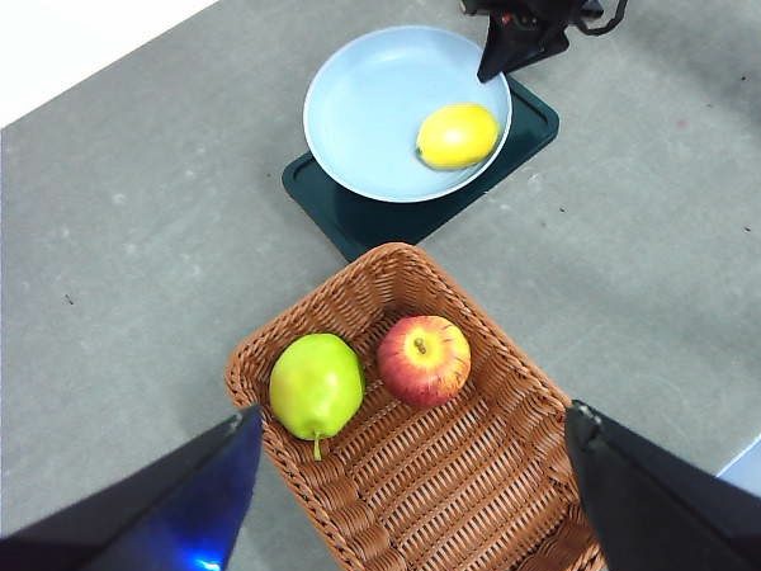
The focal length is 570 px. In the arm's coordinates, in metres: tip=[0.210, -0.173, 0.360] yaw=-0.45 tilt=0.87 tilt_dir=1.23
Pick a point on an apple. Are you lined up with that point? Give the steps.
Apple: pixel (425, 359)
Where the gripper would land if lowered straight down: (473, 562)
Offset right in the image ~ -0.027 m
Offset up in the image ~ 0.135 m
Image right, in the arm's axes = (cos(yaw), sin(yaw)) = (cos(-0.45), sin(-0.45)) = (0.900, -0.435)
Image up, in the arm's axes = (-sin(yaw), cos(yaw)) = (0.435, 0.900)
Move = offset right * image right + offset up * image up = -0.027 * (0.900, -0.435) + 0.135 * (0.435, 0.900) = (0.034, 0.133) m
New position = tip + move = (0.210, -0.173) + (0.034, 0.133) = (0.244, -0.040) m
Distance to move = sqrt(0.034**2 + 0.133**2) = 0.137 m
Lined up (within 0.02 m)? 0.137 >= 0.02, so no
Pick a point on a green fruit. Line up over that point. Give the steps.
Green fruit: pixel (315, 385)
Where the gripper would land if lowered straight down: (473, 562)
Offset right in the image ~ -0.111 m
Offset up in the image ~ 0.116 m
Image right, in the arm's axes = (cos(yaw), sin(yaw)) = (cos(-0.45), sin(-0.45)) = (0.900, -0.435)
Image up, in the arm's axes = (-sin(yaw), cos(yaw)) = (0.435, 0.900)
Move = offset right * image right + offset up * image up = -0.111 * (0.900, -0.435) + 0.116 * (0.435, 0.900) = (-0.049, 0.153) m
New position = tip + move = (0.210, -0.173) + (-0.049, 0.153) = (0.161, -0.020) m
Distance to move = sqrt((-0.049)**2 + 0.153**2) = 0.161 m
Lined up before moving (within 0.02 m)? 0.161 >= 0.02, so no
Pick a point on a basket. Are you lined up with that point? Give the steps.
Basket: pixel (507, 420)
Where the gripper would land if lowered straight down: (473, 562)
Offset right in the image ~ 0.034 m
Offset up in the image ~ 0.105 m
Image right, in the arm's axes = (cos(yaw), sin(yaw)) = (cos(-0.45), sin(-0.45)) = (0.900, -0.435)
Image up, in the arm's axes = (-sin(yaw), cos(yaw)) = (0.435, 0.900)
Move = offset right * image right + offset up * image up = 0.034 * (0.900, -0.435) + 0.105 * (0.435, 0.900) = (0.076, 0.080) m
New position = tip + move = (0.210, -0.173) + (0.076, 0.080) = (0.286, -0.093) m
Distance to move = sqrt(0.076**2 + 0.080**2) = 0.110 m
Lined up (within 0.02 m)? 0.110 >= 0.02, so no
